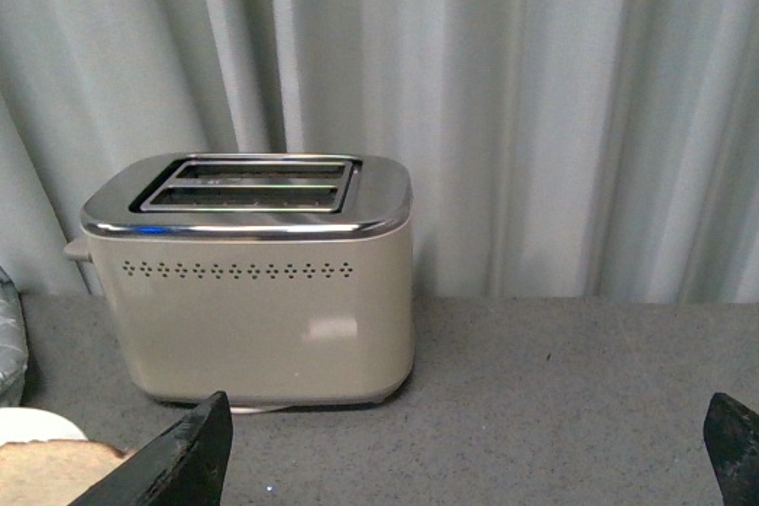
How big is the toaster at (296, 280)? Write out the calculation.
Physical span: about 23.6 cm
Opposite edges: (100, 280), (410, 280)
Span in pixels = 410 - 100 = 310 px
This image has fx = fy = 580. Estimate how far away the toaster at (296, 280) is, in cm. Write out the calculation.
Distance from the camera = focal length * physical span / span in pixels = 580 * 23.6 / 310 = 44.2 cm
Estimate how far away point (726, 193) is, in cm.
62.9
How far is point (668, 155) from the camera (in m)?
0.602
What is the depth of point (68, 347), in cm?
58.6
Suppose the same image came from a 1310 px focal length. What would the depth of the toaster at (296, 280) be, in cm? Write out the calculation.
Distance from the camera = focal length * physical span / span in pixels = 1310 * 23.6 / 310 = 99.7 cm
